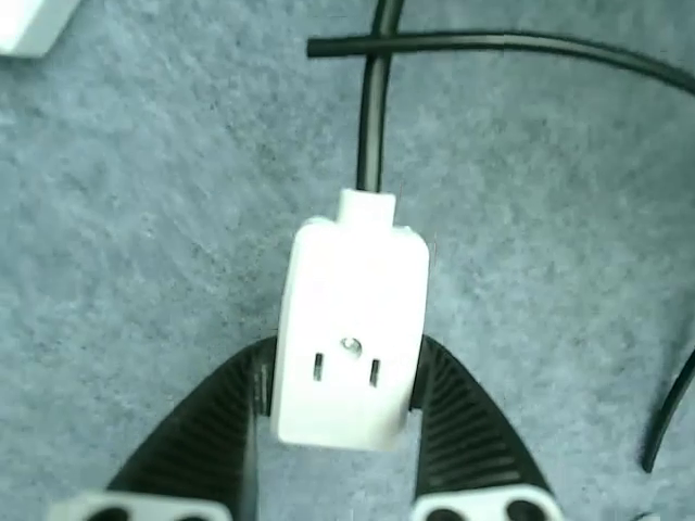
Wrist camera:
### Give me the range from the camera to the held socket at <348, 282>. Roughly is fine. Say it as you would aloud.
eleven centimetres

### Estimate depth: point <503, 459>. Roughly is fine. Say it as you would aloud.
nine centimetres

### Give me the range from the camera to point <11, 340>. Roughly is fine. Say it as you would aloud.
eighteen centimetres

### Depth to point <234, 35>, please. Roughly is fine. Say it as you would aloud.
fourteen centimetres

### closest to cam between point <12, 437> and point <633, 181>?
point <633, 181>

